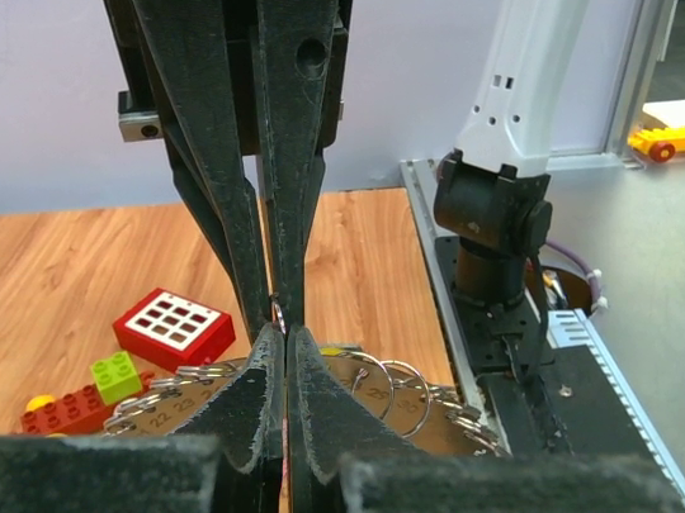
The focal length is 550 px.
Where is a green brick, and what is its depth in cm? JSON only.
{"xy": [116, 378], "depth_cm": 43.9}
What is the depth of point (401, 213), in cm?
68.4
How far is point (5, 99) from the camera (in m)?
0.753
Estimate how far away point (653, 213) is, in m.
0.630
